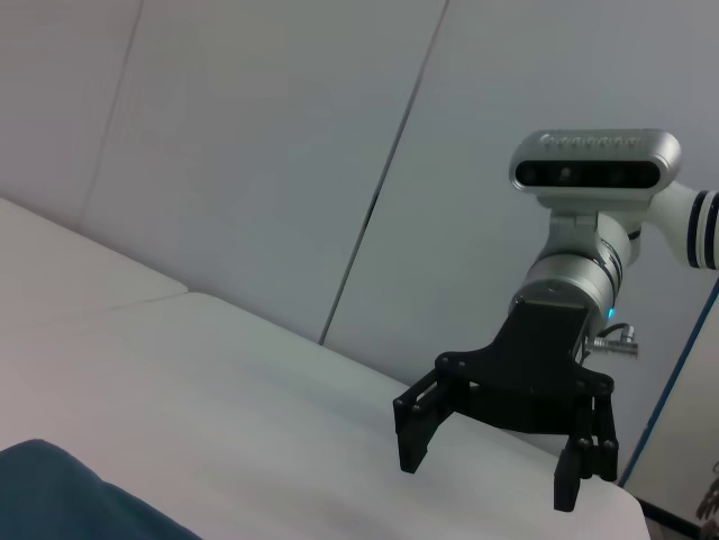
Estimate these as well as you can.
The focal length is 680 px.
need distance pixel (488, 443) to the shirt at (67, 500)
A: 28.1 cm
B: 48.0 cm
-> B
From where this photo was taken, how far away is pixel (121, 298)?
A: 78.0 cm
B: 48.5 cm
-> A
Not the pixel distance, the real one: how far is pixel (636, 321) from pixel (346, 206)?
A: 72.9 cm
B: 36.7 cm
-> B
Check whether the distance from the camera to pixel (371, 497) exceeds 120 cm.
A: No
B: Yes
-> A
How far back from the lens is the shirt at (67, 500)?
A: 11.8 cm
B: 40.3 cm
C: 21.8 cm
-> B
